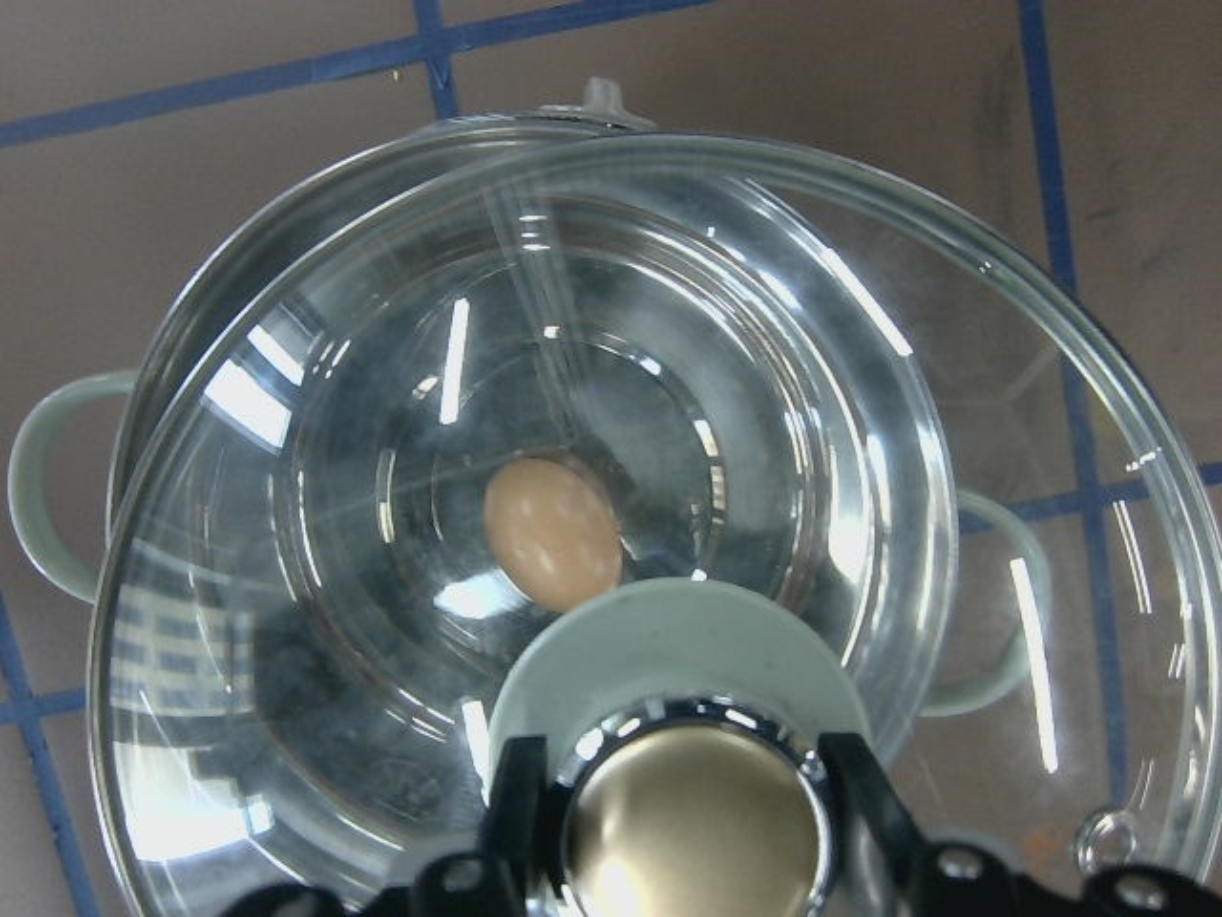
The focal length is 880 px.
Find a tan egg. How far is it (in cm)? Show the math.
Position in the image: (548, 524)
Endpoints: (495, 558), (606, 502)
Apparent span = sqrt((606 - 495)^2 + (558 - 502)^2) = 124 px
Real span: about 4.0 cm
Depth = focal length * real span / apparent span = 880 * 4.0 / 124 = 28.4 cm
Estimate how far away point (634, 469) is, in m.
0.279
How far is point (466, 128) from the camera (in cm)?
19.5
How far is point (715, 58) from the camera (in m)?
0.359
